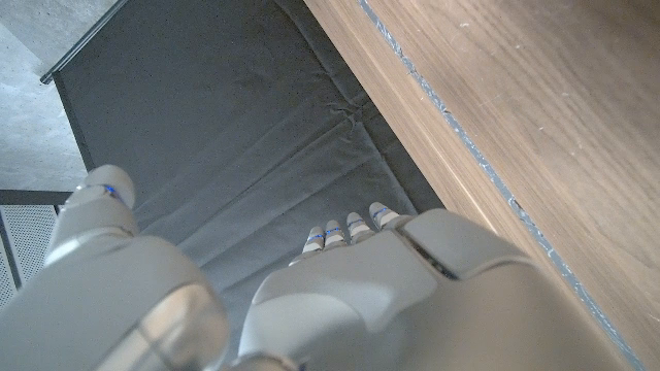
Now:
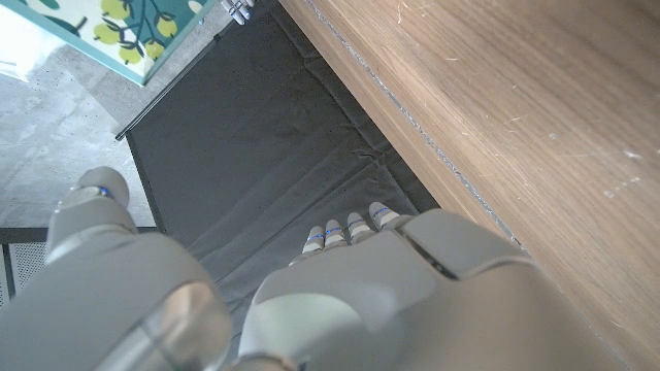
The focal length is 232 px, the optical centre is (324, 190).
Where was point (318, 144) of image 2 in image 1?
[284, 95]
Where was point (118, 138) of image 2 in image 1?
[44, 81]
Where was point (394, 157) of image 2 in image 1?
[372, 113]
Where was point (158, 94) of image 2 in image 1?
[91, 26]
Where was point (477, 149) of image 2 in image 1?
[483, 50]
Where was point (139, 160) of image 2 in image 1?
[71, 109]
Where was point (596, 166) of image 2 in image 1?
out of view
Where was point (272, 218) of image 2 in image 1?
[229, 182]
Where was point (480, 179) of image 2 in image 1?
[478, 113]
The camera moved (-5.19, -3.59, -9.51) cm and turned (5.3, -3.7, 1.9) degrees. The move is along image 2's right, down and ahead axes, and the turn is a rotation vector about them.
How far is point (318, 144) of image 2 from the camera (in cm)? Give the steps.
Match in image 1: (284, 95)
Lens distortion: small, but non-square pixels can throw off triangulation
Estimated depth ≈ 72.8 cm
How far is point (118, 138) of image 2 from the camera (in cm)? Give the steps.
Match in image 1: (44, 81)
Lens distortion: small, but non-square pixels can throw off triangulation
Estimated depth ≈ 104.7 cm
